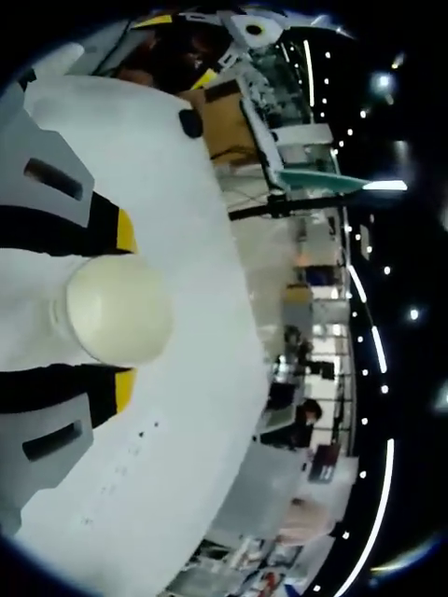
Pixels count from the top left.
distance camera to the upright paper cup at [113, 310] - 11.0 centimeters
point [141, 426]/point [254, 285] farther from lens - point [254, 285]
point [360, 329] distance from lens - 456.5 centimeters
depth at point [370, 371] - 395.9 centimeters
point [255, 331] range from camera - 70.8 centimeters
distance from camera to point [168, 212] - 30.5 centimeters
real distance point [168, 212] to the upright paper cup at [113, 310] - 25.7 centimeters
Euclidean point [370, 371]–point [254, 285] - 404.2 centimeters
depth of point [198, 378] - 38.5 centimeters
